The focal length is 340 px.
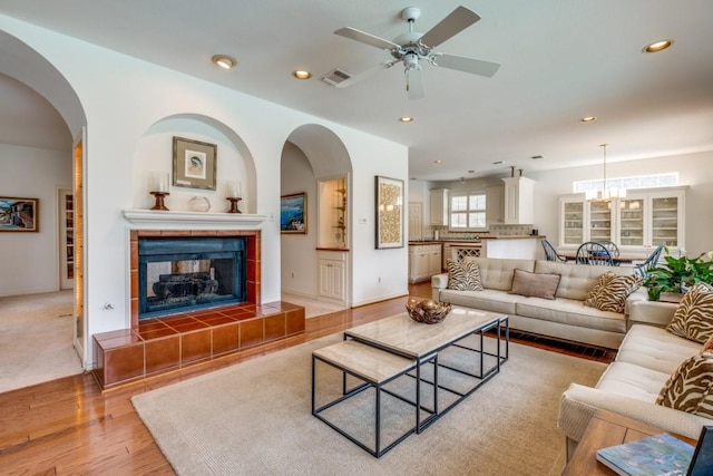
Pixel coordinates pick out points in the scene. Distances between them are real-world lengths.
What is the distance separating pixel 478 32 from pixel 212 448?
3.24m

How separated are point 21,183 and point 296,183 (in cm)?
487

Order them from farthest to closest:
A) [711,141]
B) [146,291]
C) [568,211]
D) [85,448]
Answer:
1. [568,211]
2. [711,141]
3. [146,291]
4. [85,448]

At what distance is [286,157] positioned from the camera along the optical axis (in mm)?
6184

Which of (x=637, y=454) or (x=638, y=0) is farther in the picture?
(x=638, y=0)

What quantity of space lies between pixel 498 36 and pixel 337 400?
2915 mm

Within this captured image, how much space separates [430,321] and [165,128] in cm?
308

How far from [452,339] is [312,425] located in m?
1.05

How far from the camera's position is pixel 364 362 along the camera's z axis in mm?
1999

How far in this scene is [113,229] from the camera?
289cm

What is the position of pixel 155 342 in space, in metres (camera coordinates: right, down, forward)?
(-1.63, 0.85, 2.75)

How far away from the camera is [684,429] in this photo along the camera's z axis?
3.81 ft

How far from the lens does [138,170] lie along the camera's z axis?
320cm

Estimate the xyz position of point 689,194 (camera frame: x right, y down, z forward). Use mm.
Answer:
(6243, -816, 6383)

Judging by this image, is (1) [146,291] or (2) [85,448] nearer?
(2) [85,448]

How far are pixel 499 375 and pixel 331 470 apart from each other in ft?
5.52

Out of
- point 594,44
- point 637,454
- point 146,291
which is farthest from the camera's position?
point 146,291

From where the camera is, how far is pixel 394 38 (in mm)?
2453

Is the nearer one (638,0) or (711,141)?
(638,0)

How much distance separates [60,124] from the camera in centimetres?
486

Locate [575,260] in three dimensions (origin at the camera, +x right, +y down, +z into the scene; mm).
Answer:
(3934, 400, 6109)

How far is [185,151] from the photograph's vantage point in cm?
346

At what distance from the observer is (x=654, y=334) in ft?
8.10
